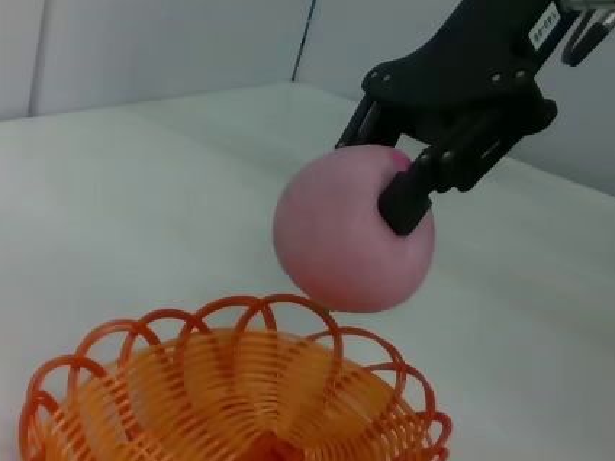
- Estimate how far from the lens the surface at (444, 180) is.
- Looks like 32.2 cm.
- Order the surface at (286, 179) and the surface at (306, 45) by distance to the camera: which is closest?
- The surface at (286, 179) is nearer.
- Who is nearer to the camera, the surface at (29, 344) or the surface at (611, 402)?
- The surface at (29, 344).
